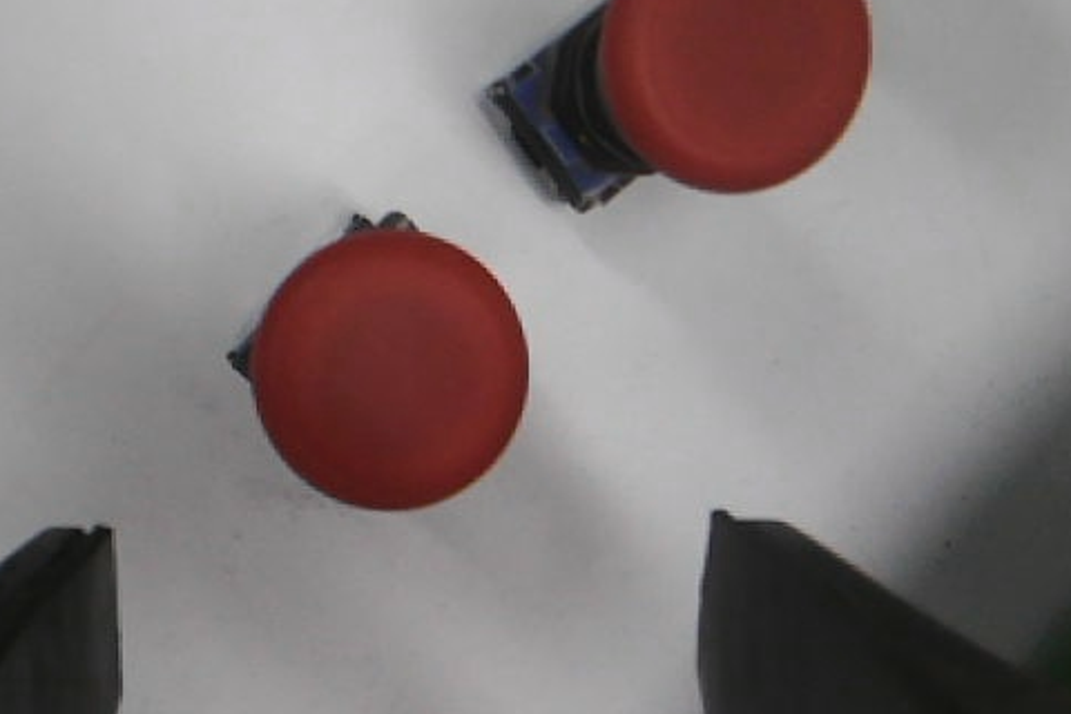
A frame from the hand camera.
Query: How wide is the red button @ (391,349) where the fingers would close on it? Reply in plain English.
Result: I'd say 3.8 cm.
